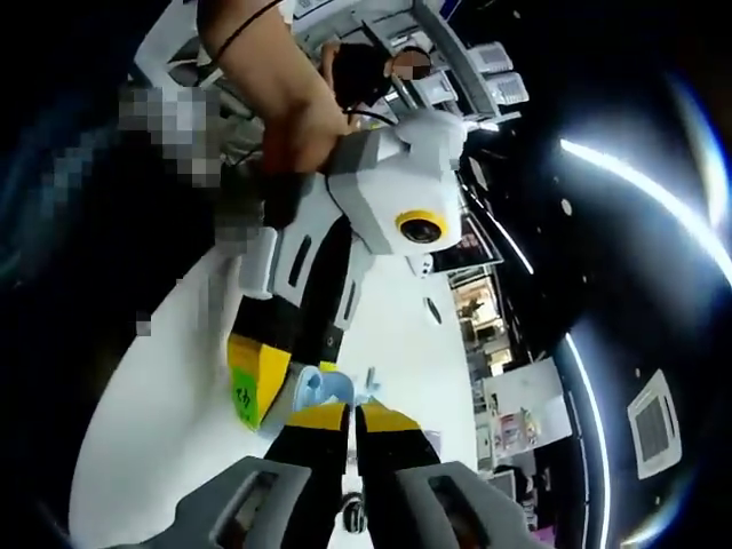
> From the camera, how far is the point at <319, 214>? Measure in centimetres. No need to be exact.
12 cm, roughly.
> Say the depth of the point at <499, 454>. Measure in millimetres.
Approximately 2514 mm.
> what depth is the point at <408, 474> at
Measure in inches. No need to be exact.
2 in from the camera.
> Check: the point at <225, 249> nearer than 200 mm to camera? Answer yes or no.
yes
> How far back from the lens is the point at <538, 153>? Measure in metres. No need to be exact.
That's 2.24 m.
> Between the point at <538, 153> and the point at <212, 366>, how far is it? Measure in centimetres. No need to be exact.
My estimate is 387 cm.
